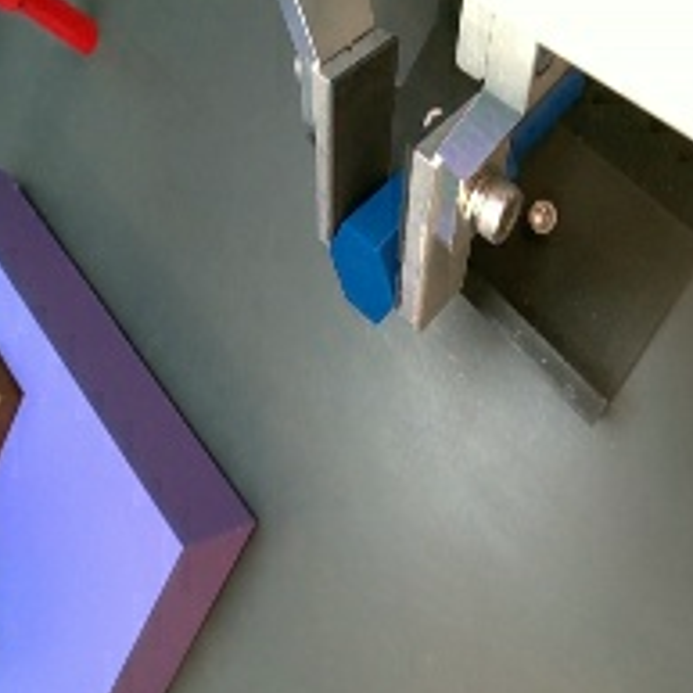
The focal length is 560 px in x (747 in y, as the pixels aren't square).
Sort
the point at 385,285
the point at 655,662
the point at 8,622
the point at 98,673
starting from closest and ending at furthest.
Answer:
the point at 385,285 < the point at 655,662 < the point at 98,673 < the point at 8,622

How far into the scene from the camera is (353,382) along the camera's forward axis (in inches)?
9.54

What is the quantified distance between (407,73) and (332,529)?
0.150 metres

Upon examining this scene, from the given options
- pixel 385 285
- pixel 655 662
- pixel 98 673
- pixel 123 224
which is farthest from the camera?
pixel 123 224

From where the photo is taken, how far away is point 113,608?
22.2 cm

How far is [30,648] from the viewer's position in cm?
24.1

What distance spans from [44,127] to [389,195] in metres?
0.265

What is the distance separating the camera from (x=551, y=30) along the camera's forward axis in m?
0.074

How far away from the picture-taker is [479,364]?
0.220 m

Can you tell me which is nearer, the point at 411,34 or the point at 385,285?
the point at 385,285

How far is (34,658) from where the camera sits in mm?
239

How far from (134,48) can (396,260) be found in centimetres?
22.4

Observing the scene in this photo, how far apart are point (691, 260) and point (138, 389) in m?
0.230

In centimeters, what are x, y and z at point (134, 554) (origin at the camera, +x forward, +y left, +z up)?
(21.9, 8.3, -6.1)

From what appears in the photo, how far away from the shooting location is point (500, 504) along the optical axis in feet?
0.702

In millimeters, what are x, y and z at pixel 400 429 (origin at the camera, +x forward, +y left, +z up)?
(233, -22, -26)

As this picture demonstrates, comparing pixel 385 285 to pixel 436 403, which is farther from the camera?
pixel 436 403

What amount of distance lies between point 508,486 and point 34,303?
21.7 cm

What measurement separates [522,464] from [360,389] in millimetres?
70

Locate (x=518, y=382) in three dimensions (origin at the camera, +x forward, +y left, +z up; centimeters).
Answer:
(21.4, -6.6, -1.0)

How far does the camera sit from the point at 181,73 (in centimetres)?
29.1

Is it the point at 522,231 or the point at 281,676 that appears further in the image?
the point at 281,676

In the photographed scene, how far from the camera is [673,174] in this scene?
183mm
